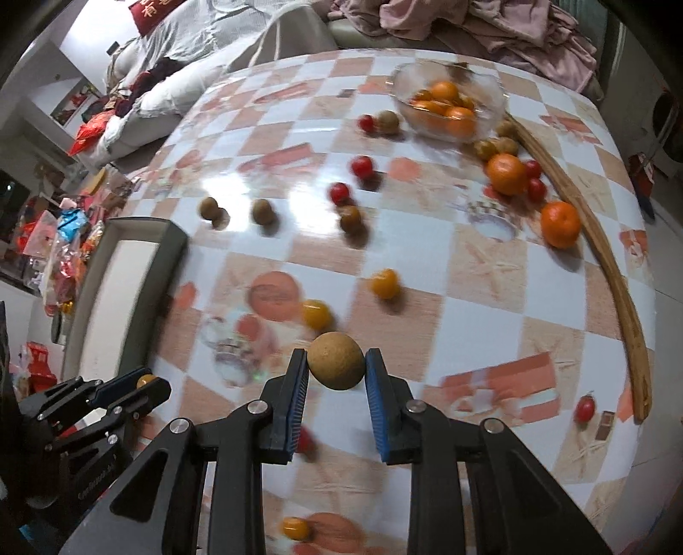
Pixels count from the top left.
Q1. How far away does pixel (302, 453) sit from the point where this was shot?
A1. 17.0 centimetres

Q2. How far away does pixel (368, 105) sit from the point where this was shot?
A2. 26.5 centimetres

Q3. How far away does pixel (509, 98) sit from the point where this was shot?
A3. 22.2 centimetres

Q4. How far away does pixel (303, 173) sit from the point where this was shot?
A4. 25.0 centimetres

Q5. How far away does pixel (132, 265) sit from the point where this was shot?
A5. 28.5 centimetres

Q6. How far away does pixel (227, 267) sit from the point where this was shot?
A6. 23.8 centimetres

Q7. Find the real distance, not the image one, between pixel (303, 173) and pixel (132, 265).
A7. 26.7 centimetres

